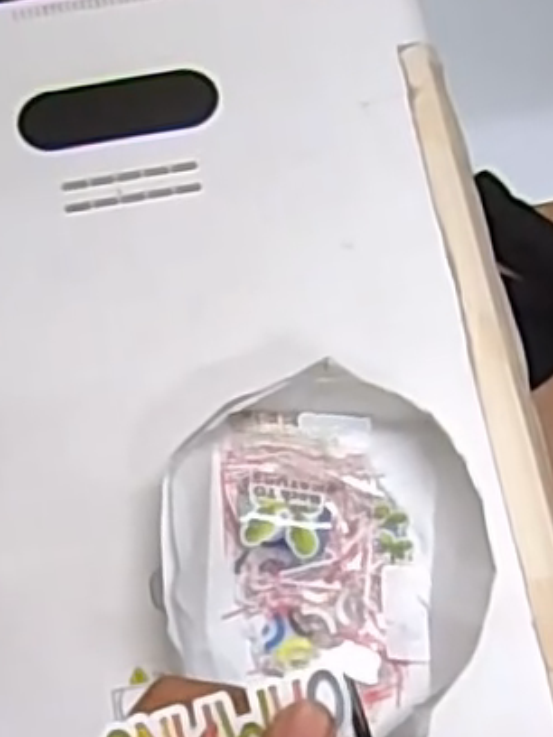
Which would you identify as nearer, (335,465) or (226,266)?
(335,465)

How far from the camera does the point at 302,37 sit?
70.7cm

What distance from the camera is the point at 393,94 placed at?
2.269 feet

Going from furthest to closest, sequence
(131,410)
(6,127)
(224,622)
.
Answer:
(6,127) > (131,410) > (224,622)

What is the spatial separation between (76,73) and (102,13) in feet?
0.153

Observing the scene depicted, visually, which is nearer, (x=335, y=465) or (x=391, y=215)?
(x=335, y=465)

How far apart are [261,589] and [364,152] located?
27.5 cm

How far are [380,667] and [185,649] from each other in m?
0.105

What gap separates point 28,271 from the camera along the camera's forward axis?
655 mm

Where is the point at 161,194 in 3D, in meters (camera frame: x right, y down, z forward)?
(-0.070, -0.104, 0.672)

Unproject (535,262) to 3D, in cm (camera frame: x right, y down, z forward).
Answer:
(18.7, -7.5, 81.0)

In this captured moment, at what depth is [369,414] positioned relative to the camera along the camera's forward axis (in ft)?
1.943

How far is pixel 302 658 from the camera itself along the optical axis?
1.806ft

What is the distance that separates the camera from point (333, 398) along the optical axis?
589 mm

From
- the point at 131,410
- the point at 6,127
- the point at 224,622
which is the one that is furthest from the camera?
the point at 6,127

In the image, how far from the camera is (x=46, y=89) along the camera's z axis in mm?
699

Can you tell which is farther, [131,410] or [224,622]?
[131,410]

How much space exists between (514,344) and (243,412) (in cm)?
16.6

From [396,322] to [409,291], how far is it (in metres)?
0.021

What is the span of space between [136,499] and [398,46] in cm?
33.1

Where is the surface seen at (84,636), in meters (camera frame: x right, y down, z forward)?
(-0.104, 0.145, 0.573)

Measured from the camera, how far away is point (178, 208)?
0.666 metres

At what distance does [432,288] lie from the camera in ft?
2.105
